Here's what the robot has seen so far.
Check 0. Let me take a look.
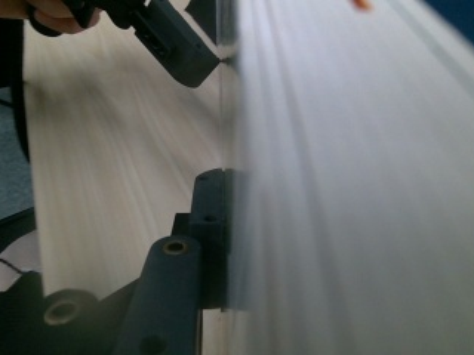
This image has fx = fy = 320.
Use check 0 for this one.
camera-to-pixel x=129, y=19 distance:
5.9 inches
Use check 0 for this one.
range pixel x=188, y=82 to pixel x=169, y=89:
3.5 inches
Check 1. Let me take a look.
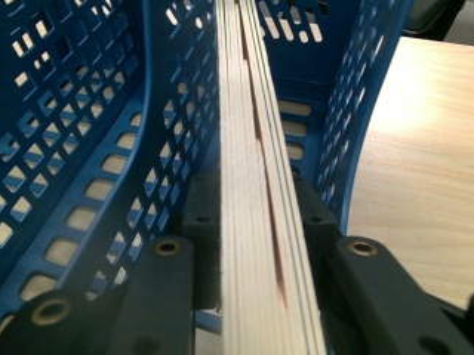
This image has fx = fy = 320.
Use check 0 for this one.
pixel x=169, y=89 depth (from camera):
9.6 inches
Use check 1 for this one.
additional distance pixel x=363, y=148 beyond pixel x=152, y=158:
4.3 inches
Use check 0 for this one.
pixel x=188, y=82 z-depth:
6.3 inches
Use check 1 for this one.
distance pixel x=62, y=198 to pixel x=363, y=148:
8.8 inches
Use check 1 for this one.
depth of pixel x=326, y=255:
3.1 inches
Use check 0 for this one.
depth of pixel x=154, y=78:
10.0 inches
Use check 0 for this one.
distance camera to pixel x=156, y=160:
7.8 inches
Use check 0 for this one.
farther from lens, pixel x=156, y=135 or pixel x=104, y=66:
pixel x=104, y=66
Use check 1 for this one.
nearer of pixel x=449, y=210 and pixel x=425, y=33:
pixel x=449, y=210
